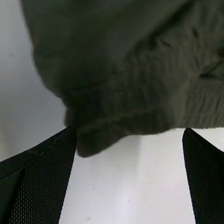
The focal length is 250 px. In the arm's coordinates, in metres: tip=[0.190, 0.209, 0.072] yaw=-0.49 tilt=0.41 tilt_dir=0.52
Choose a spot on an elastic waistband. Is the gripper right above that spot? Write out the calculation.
Elastic waistband: pixel (184, 103)
Going straight down, the gripper lands at: (118, 100)
Error right in the picture ≈ 0.058 m
Error up in the picture ≈ -0.018 m
Picture right, in the arm's axes = (cos(yaw), sin(yaw)) = (cos(-0.49), sin(-0.49)) = (0.882, -0.471)
Picture up, in the arm's axes = (-sin(yaw), cos(yaw)) = (0.471, 0.882)
Move = error right · picture right + error up · picture up = 0.058 · (0.882, -0.471) + (-0.018) · (0.471, 0.882) = (0.043, -0.043) m
Target = tip + move = (0.190, 0.209) + (0.043, -0.043) = (0.233, 0.166) m
Length of the move = √(0.043² + (-0.043)²) = 0.061 m
Lined up (within 0.02 m)? 0.061 ≥ 0.02, so no
